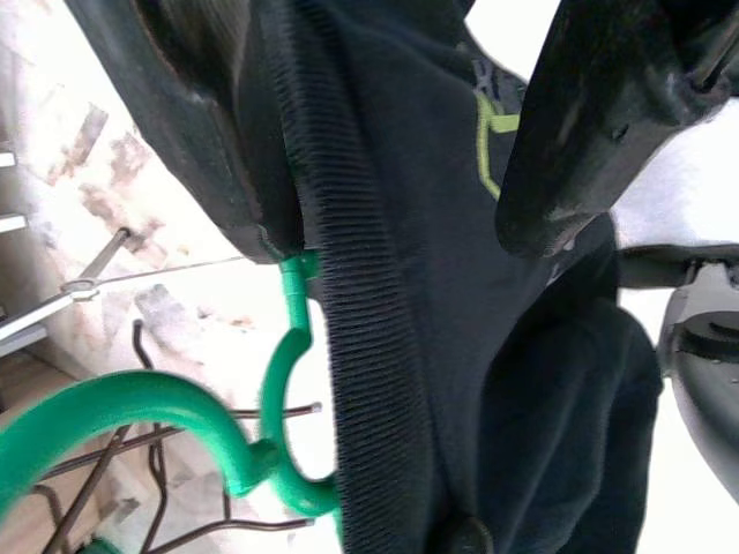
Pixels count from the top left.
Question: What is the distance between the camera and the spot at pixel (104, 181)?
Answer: about 1.139 metres

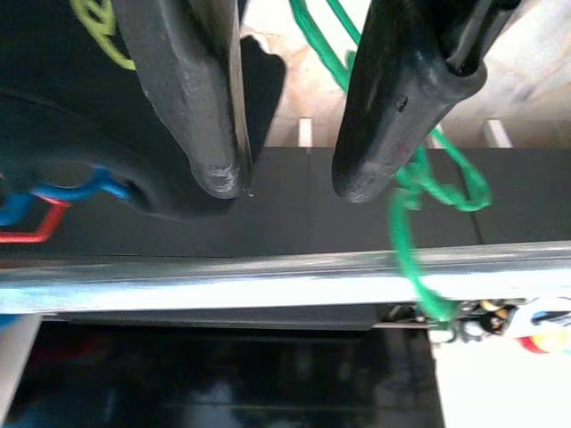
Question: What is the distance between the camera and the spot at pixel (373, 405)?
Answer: about 0.843 metres

